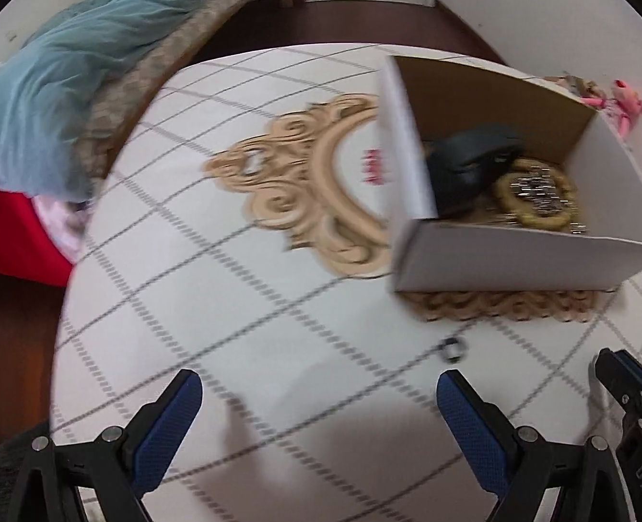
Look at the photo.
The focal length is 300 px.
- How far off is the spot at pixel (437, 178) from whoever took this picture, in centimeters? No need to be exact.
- approximately 14 cm
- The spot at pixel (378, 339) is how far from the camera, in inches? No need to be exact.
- approximately 6 in
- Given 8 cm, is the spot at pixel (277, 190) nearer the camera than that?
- no
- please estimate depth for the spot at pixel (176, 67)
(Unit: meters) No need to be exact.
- approximately 0.45 m
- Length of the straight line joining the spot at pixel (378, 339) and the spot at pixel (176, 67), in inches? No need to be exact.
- approximately 25 in
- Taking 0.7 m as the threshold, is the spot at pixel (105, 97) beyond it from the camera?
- no
